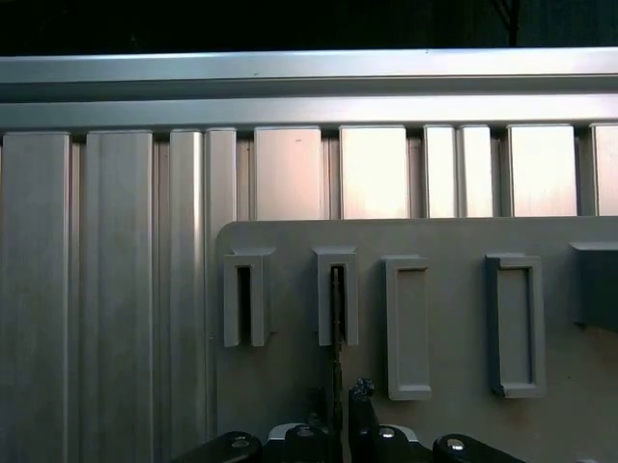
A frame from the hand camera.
distance from camera to the grey holder block at x=323, y=265 in centimeters?
14.9 cm

Which one's further back, the point at x=312, y=398 or the point at x=473, y=50?
the point at x=473, y=50

What distance is the point at x=575, y=173 from the camera at in centimeters?
18.0 cm

What's the depth of the point at x=306, y=193 in this frame in centimeters?
17.6 cm

